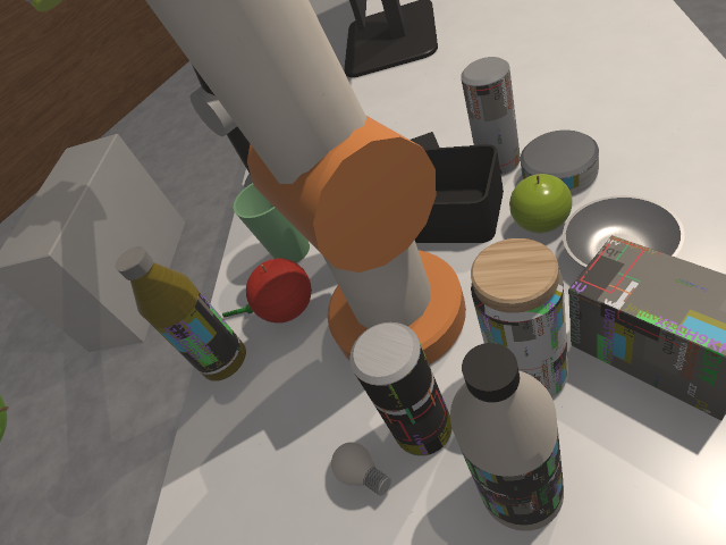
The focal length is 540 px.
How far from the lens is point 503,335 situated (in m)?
0.393

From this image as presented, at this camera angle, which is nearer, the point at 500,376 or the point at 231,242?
the point at 500,376

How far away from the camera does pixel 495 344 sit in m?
0.299

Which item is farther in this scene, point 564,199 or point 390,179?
point 564,199

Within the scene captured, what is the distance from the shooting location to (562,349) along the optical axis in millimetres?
420

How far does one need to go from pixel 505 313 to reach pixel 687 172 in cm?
35.2

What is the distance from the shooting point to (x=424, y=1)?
103.8 centimetres

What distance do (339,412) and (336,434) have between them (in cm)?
2.2

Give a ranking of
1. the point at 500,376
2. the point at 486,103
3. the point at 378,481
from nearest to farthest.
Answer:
the point at 500,376 < the point at 378,481 < the point at 486,103

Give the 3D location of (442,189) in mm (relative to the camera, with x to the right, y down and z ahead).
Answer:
(102, -106, 680)

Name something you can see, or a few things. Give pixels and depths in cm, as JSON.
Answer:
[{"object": "bulb", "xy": [359, 468], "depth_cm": 44.6}, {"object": "bottle", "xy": [508, 438], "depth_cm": 30.4}, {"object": "cup", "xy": [270, 226], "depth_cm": 62.0}, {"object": "monitor", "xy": [393, 42], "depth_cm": 96.8}]

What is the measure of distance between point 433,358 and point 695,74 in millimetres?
512

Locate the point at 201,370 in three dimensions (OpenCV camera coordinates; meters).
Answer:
(-0.175, 0.106, 0.579)

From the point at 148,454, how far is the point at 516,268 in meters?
1.270

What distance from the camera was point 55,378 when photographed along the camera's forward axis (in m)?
1.655

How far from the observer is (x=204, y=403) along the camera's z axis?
578 mm

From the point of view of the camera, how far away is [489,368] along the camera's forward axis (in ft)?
0.954

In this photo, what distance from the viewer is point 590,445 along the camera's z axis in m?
0.430
